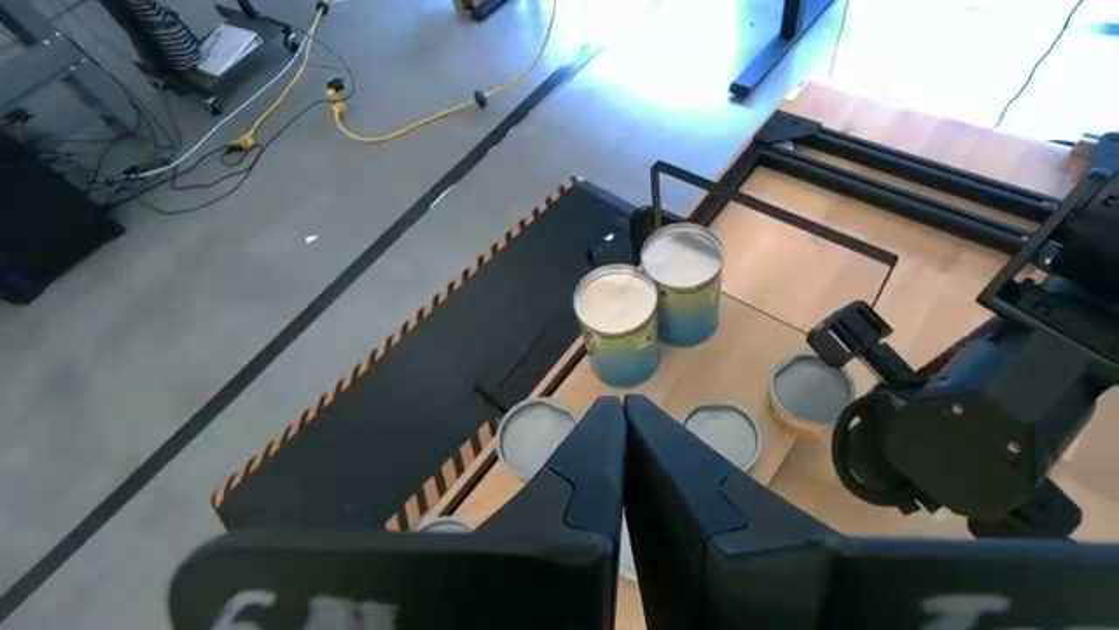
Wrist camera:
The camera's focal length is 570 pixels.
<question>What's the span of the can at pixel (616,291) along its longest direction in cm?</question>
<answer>11.2 cm</answer>
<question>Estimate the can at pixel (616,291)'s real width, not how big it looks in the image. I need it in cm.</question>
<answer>6.1 cm</answer>
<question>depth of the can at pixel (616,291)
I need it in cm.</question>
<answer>46.7 cm</answer>
